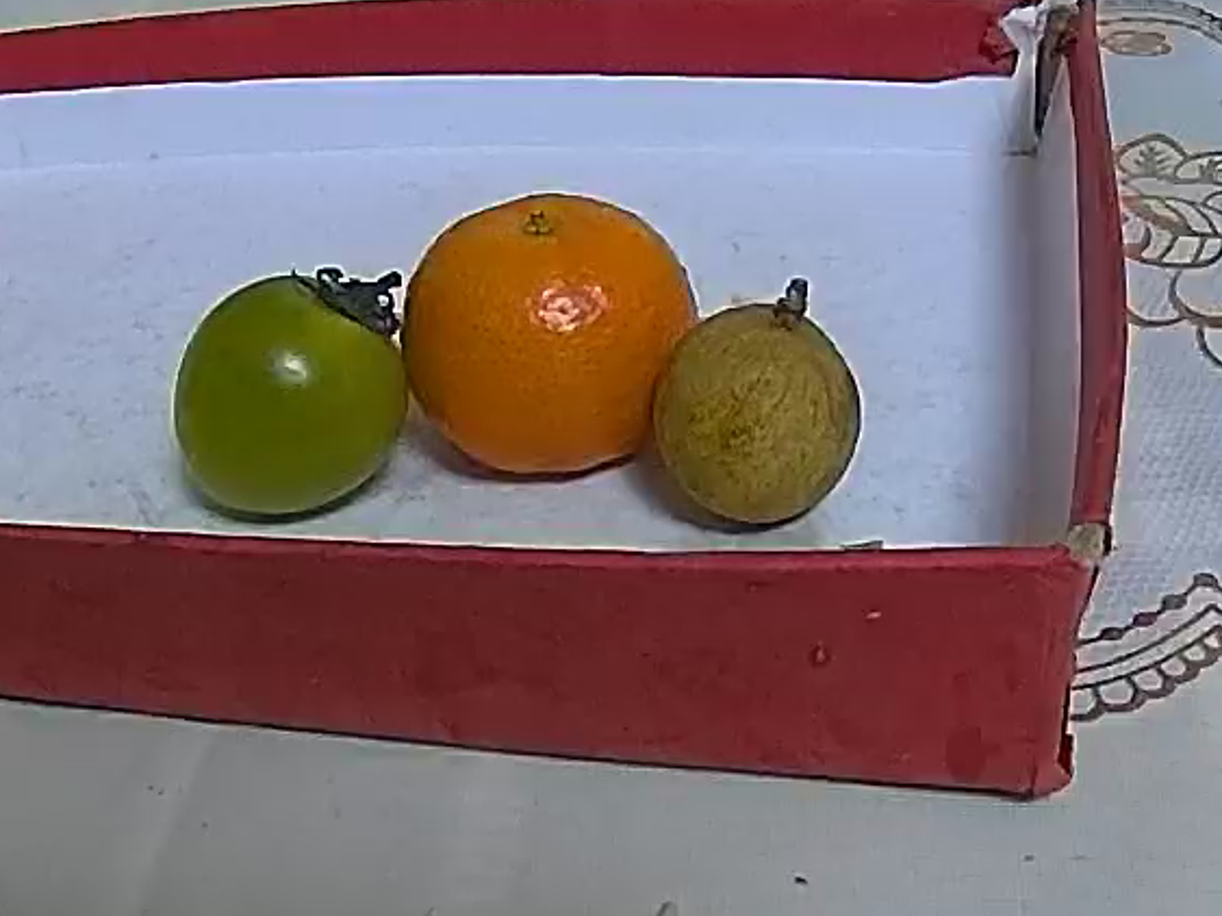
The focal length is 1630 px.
Question: From the camera's view, to catch the green fruit at (x=296, y=393) before it topples sideways into the small round brown fruit at (x=754, y=413), put the support on its left or right side?
Answer: right

Question: Which way would a fan aimed from the green fruit at (x=296, y=393) at the small round brown fruit at (x=754, y=413) push the air, left or right as seen by the camera?
Answer: right

